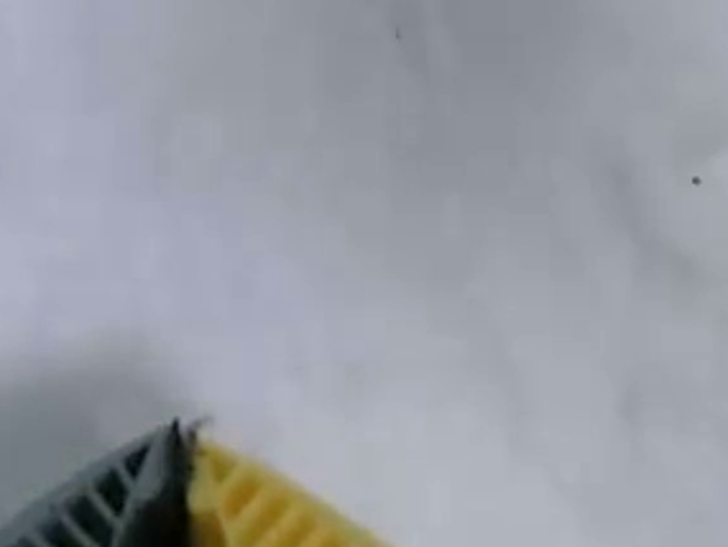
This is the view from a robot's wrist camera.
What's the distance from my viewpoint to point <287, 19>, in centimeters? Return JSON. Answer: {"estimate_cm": 15}
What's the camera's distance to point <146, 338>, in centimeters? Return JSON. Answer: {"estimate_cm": 14}
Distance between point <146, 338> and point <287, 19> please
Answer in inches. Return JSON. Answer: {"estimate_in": 2}
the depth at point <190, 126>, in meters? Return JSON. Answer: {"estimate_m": 0.15}
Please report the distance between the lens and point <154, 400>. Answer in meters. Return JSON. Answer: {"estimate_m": 0.14}
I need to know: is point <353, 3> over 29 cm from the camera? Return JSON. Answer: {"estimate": false}
